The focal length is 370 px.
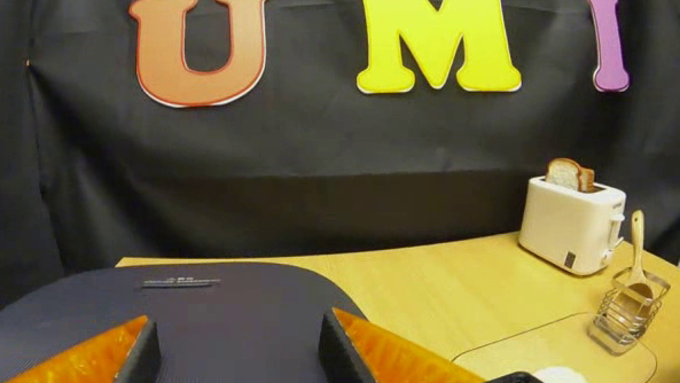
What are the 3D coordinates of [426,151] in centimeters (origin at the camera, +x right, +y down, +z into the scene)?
(16.4, -8.0, 67.0)

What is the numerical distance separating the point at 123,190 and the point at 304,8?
1.776 feet

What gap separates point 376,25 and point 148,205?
588 millimetres

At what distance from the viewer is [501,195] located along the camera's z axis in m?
0.721

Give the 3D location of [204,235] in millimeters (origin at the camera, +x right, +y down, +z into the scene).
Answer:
(-262, 102, 675)

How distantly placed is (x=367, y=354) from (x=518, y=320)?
0.435 meters

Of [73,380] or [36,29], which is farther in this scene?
[36,29]

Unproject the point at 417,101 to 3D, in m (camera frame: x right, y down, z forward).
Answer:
(0.150, -0.181, 0.644)

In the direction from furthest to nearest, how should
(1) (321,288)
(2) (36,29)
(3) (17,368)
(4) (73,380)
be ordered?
(2) (36,29), (1) (321,288), (3) (17,368), (4) (73,380)

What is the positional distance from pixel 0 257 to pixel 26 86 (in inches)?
17.56

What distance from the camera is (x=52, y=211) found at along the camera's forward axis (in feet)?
1.995

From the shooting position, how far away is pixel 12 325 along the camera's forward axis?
0.133 meters

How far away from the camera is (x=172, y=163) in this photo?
613mm

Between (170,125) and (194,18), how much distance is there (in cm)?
24.5

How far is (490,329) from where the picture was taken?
43.4 centimetres

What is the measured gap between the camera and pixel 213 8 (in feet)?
1.911

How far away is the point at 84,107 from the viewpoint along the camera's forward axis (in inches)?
22.37

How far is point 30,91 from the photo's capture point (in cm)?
55.0

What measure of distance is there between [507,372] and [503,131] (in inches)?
19.49

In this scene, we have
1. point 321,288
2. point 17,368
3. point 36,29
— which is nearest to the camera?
point 17,368

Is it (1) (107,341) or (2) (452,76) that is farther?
(2) (452,76)

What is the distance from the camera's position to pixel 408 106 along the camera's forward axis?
2.117ft

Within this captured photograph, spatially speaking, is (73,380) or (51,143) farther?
(51,143)
